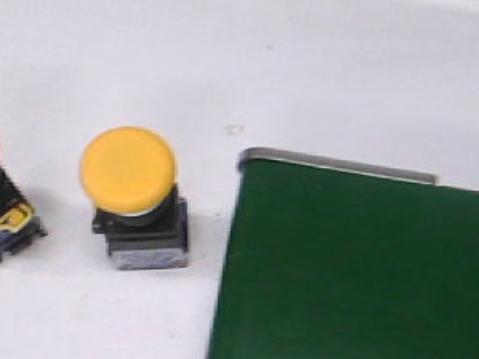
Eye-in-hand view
width of the yellow button? ~3.7cm.
Say the depth of the yellow button. ~31.1cm.
